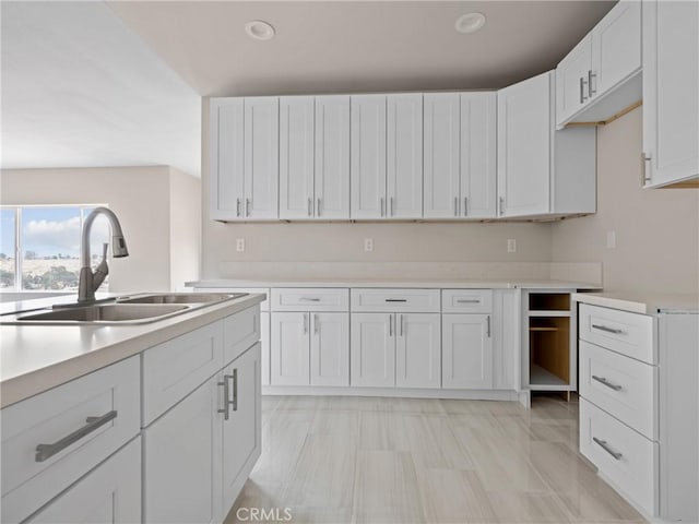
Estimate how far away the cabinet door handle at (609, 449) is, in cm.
174.2
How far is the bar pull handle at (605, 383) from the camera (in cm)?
174.6
